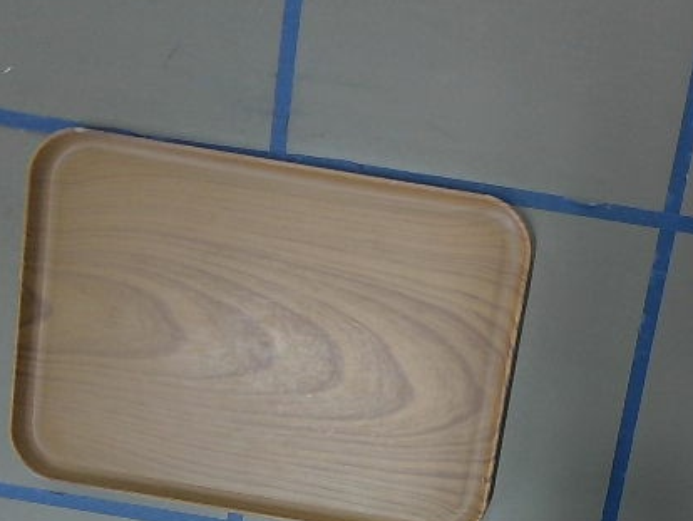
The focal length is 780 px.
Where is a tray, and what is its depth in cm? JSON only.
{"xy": [256, 335], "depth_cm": 49.5}
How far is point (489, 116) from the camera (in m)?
0.47
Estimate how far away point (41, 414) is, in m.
0.51
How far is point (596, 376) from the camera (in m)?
0.49
